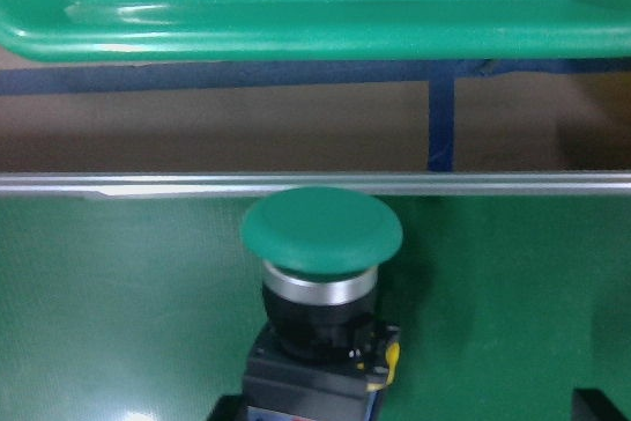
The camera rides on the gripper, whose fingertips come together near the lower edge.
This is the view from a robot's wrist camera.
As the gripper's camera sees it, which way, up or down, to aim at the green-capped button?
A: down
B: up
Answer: B
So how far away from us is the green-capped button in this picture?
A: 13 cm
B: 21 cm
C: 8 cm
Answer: A
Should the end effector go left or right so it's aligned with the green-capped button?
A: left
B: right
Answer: A
